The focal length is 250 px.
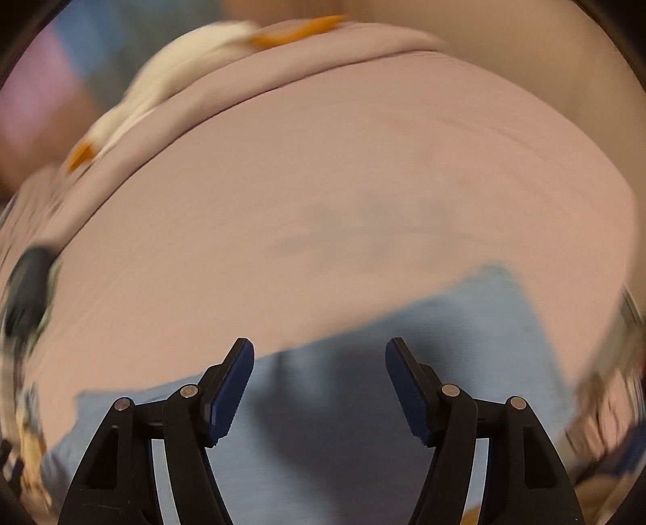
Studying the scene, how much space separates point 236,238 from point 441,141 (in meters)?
0.255

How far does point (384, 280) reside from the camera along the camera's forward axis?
18.0 cm

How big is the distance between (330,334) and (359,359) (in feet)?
0.088

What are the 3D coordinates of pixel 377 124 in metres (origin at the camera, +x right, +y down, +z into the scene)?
(0.075, -0.195, 0.274)

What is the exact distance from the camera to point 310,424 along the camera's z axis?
0.142 metres

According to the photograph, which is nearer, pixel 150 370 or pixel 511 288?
pixel 511 288

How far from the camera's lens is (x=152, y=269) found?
24.6 centimetres

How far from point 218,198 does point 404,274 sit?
226 millimetres

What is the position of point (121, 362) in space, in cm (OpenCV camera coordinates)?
(-22.4, 9.9, 20.0)

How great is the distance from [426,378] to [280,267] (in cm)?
15.1

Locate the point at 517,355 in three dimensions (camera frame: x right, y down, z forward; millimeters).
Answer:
(138, 57, 125)

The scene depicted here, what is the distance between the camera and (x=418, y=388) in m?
0.076

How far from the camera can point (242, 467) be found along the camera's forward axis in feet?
0.433

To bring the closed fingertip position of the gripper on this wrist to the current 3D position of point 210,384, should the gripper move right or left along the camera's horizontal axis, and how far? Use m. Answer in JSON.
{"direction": "left", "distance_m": 0.042}

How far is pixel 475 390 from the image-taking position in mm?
125

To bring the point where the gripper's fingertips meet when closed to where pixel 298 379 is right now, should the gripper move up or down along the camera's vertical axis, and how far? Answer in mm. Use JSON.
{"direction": "down", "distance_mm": 35}

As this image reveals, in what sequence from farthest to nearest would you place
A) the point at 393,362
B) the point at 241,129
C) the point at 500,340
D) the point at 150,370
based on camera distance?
the point at 241,129 → the point at 150,370 → the point at 500,340 → the point at 393,362

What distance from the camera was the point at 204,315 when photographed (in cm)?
20.2

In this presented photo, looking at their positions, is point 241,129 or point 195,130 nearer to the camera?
point 241,129

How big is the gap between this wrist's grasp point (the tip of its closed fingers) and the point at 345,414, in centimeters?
5.7

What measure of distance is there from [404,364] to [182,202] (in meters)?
0.322

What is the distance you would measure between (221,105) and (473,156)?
18.64 inches

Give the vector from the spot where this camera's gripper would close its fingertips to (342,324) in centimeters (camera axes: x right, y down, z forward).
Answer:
(1.5, -0.1, 4.3)

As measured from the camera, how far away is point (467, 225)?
184mm

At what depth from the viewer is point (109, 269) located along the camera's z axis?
27.3cm

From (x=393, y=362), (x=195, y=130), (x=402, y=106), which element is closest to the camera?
(x=393, y=362)
